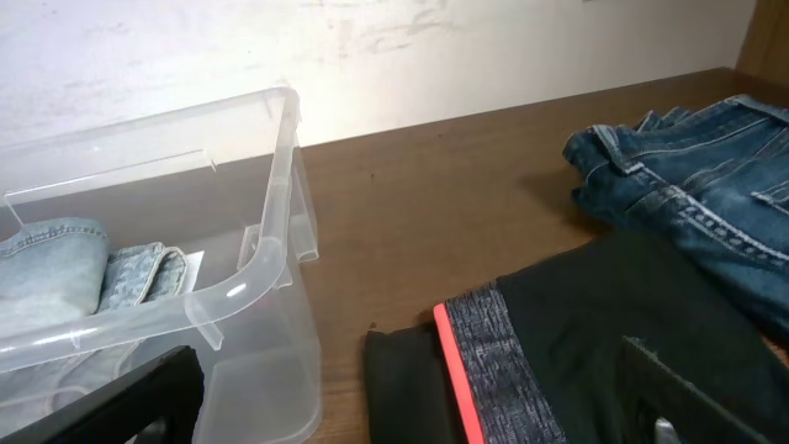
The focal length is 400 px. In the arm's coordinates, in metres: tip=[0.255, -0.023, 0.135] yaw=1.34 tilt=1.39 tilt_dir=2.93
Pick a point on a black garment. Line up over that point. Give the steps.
Black garment: pixel (412, 405)
Going straight down, the gripper lands: below the picture
Gap right in the picture ≈ -0.009 m
Gap up in the picture ≈ 0.072 m
Picture right, in the arm's axes = (cos(yaw), sin(yaw)) = (cos(1.34), sin(1.34)) = (0.229, 0.973)
Picture up, in the arm's axes = (-sin(yaw), cos(yaw)) = (-0.973, 0.229)
Move = gap right × picture right + gap up × picture up = -0.009 × (0.229, 0.973) + 0.072 × (-0.973, 0.229) = (-0.072, 0.008) m
Target = tip + move = (0.255, -0.023) + (-0.072, 0.008) = (0.183, -0.015) m
Distance to move = √((-0.072)² + 0.008²) = 0.072 m
Lined up to begin with (within 0.02 m)? 0.072 ≥ 0.02, so no
